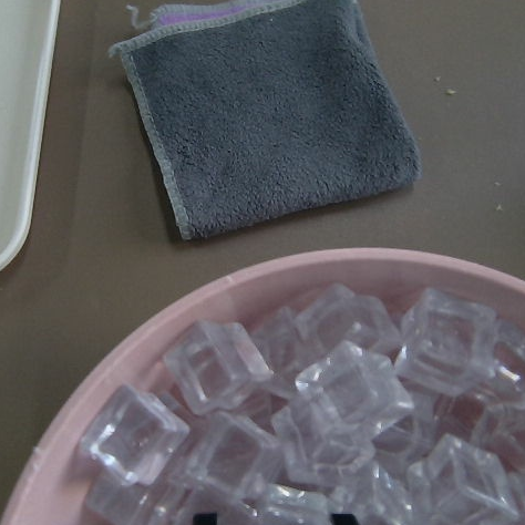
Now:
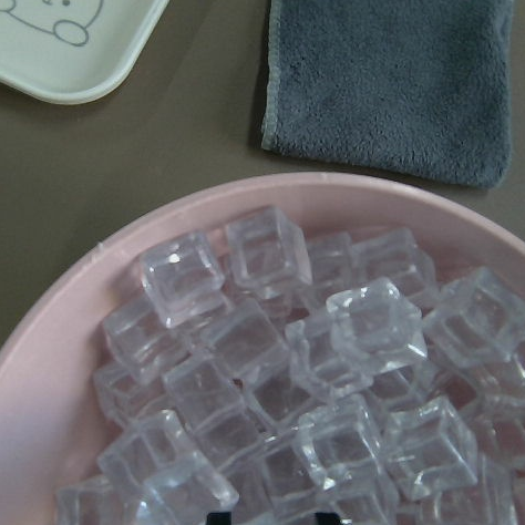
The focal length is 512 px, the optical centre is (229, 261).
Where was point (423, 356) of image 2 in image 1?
[410, 406]
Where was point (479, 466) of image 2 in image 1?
[513, 489]
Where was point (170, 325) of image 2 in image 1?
[148, 482]
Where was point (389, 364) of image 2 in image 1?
[381, 425]
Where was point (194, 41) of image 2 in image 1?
[80, 167]
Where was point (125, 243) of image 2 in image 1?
[63, 432]
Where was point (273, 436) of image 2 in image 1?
out of view
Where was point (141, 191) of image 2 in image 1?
[86, 330]
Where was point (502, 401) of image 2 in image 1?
[507, 408]
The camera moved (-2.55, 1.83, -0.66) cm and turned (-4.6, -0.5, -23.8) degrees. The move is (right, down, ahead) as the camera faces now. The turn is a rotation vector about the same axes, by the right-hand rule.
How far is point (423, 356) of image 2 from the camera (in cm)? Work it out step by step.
Match in image 1: (410, 406)
Lens distortion: small
With the camera's turn undone = (410, 406) rotated by (4.6, 0.5, 23.8) degrees = (346, 424)
Parallax in x = 346 - 423 = -77 px
Pixels from centre = 346 - 229 = 117 px
Depth = (focal length * move right - pixels from centre * move ahead) / parallax = (512 * (-2.55) - 117 * (-0.66)) / (-77) = (-1305.6 - (-77.22)) / (-77) = -1228.38 / (-77) = 16.0 cm
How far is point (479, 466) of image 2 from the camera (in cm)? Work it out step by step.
Match in image 1: (513, 489)
Lens distortion: small
With the camera's turn undone = (513, 489) rotated by (4.6, 0.5, 23.8) degrees = (403, 534)
Parallax in x = 403 - 479 = -76 px
Pixels from centre = 403 - 229 = 174 px
Depth = (focal length * move right - pixels from centre * move ahead) / parallax = (512 * (-2.55) - 174 * (-0.66)) / (-76) = (-1305.6 - (-114.84)) / (-76) = -1190.76 / (-76) = 15.7 cm
